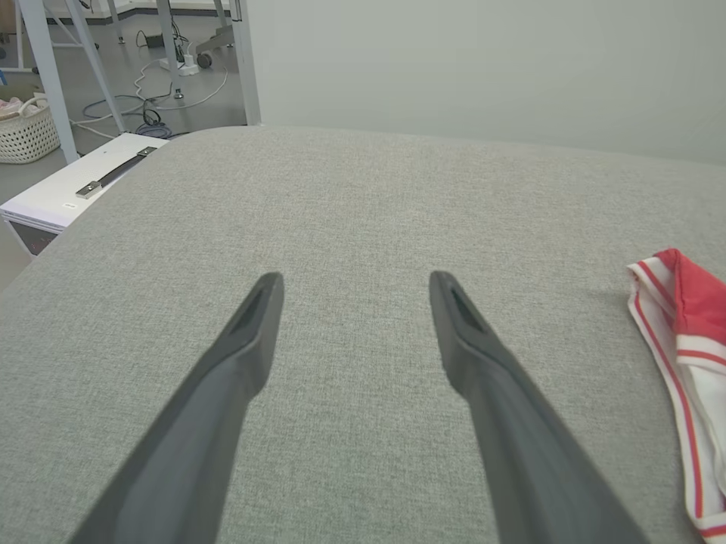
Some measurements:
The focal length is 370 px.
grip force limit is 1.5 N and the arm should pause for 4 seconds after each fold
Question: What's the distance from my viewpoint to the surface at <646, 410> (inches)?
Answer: 8.3 in

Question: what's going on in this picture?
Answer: a two-fingered gripper is held open over a mostly empty grey fabric-like surface, with a red and white piece of cloth at the right edge and some cables and a basket on the floor in the back.

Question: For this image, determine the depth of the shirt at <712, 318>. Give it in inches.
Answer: 8.7 in

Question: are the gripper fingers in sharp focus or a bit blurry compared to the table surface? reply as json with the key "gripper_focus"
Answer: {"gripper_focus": "a bit blurry"}

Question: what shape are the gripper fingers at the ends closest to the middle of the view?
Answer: narrow with rounded tips

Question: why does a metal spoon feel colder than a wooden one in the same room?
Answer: metal conducts heat away from your hand faster than wood does.

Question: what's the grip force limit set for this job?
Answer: the grip force limit is 1.5 N.

